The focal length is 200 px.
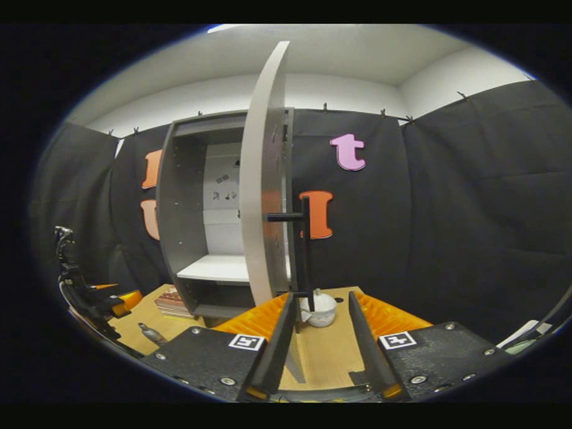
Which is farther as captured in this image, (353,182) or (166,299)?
(353,182)

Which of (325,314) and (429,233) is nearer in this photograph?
(325,314)

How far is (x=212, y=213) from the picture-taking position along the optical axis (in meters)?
0.882

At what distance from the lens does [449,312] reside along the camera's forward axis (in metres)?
0.753

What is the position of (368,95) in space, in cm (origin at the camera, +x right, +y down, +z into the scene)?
(91.0, -164.4, 180.9)

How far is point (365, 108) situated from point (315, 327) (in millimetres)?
2328

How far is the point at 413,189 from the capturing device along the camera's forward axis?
3.629ft

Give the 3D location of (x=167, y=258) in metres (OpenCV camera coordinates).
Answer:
(-0.403, 0.158, 0.557)

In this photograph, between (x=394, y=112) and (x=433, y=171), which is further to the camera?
(x=394, y=112)

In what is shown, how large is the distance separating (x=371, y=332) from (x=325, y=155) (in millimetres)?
1164

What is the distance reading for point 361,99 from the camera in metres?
1.800

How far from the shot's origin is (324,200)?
111.5 cm

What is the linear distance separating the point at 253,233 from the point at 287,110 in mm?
558

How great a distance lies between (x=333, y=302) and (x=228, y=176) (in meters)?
0.759

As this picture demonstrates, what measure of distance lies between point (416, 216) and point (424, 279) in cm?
49.0

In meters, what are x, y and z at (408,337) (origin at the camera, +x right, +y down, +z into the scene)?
(0.053, 0.064, 0.060)

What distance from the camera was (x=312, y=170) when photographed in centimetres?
112.3

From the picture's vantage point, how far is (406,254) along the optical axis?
1.102 metres

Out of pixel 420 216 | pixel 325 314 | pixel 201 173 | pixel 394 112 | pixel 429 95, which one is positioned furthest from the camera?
pixel 394 112

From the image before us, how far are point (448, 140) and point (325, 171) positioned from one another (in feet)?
2.720

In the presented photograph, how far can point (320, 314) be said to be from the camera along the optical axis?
641mm

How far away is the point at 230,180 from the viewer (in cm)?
87.5

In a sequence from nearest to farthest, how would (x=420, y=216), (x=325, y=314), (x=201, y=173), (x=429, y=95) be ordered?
1. (x=325, y=314)
2. (x=201, y=173)
3. (x=420, y=216)
4. (x=429, y=95)
